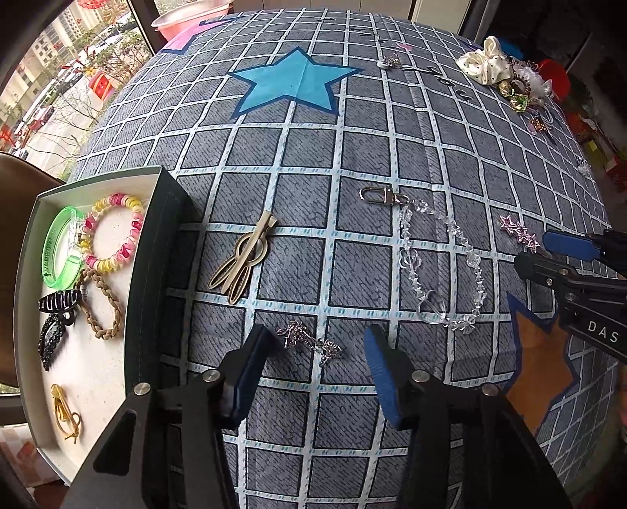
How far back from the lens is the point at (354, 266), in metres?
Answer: 0.133 m.
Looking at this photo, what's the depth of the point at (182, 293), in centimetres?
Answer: 12.9 cm.
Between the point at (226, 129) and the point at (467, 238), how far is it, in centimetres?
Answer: 19.1 cm.
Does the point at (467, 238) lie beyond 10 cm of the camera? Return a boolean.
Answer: True
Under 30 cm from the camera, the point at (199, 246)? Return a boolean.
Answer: True
